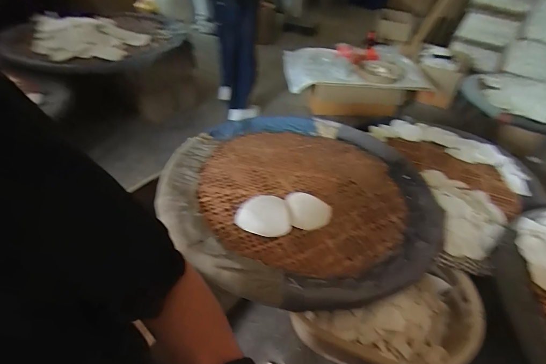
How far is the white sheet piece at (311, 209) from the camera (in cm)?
94.8
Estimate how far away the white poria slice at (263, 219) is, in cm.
90.6
